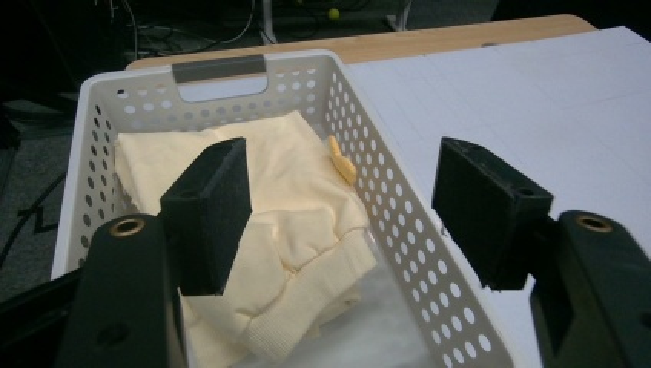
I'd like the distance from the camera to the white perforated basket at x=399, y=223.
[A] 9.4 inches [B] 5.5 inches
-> A
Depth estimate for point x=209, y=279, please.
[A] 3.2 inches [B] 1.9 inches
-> A
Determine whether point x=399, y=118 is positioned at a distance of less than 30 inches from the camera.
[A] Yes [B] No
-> A
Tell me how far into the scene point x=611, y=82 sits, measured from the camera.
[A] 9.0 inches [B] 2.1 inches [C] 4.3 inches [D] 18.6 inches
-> D
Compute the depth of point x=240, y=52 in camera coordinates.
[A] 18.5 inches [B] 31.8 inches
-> A
